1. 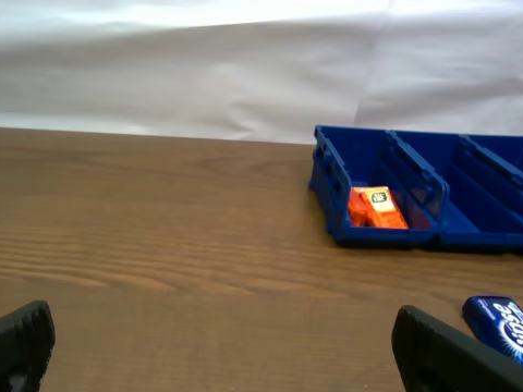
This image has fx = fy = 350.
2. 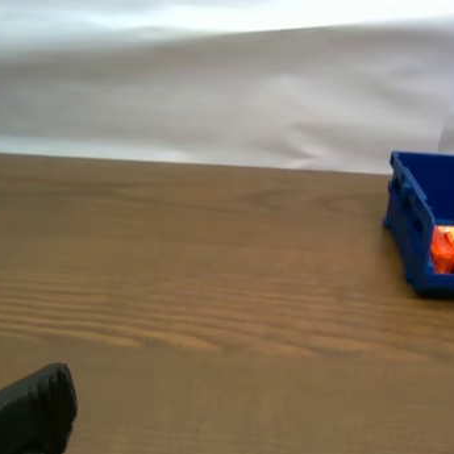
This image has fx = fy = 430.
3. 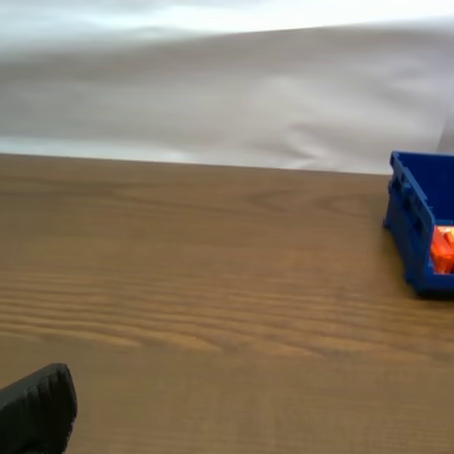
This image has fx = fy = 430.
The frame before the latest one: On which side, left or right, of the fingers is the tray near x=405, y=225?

right

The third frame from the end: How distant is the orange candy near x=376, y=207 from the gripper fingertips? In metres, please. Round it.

0.35 meters

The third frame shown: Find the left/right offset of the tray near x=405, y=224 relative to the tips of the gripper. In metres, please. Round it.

0.11 meters to the right

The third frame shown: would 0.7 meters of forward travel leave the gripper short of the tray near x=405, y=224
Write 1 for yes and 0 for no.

0

